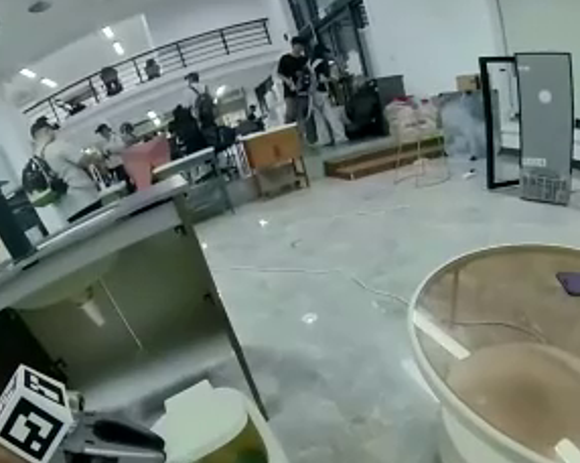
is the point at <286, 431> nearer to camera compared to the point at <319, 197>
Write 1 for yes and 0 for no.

1

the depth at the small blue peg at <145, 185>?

I can't spot any small blue peg.

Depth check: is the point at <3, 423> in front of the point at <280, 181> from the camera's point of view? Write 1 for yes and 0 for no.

1

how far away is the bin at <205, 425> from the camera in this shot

The bin at <205, 425> lies at roughly 44.0 cm from the camera.

